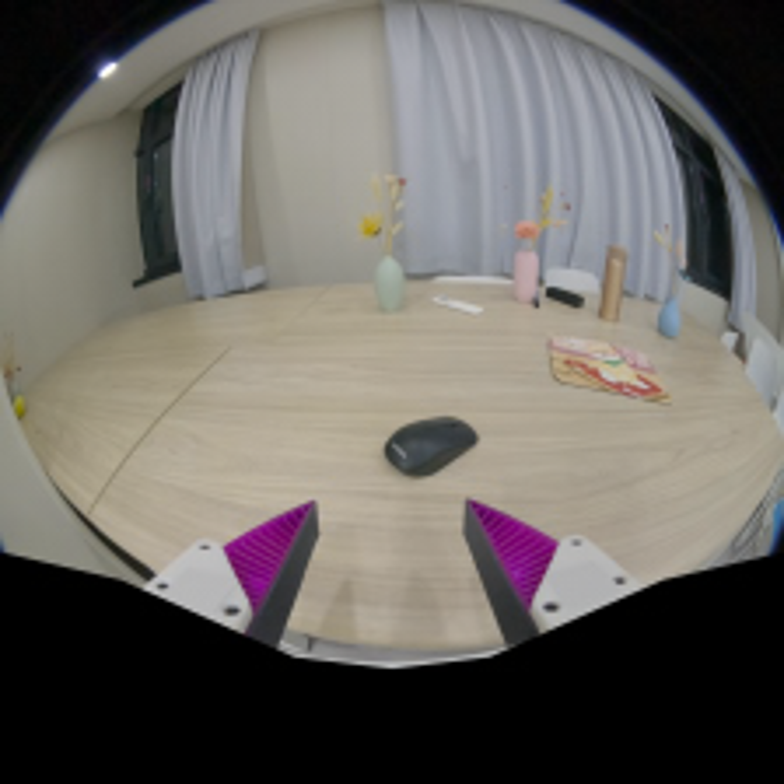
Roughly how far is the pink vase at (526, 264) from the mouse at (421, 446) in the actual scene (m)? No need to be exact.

~0.65 metres

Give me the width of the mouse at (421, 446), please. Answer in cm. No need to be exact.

~5 centimetres

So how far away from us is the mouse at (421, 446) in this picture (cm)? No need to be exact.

~31 centimetres

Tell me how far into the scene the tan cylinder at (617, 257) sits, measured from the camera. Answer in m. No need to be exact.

~0.57 metres

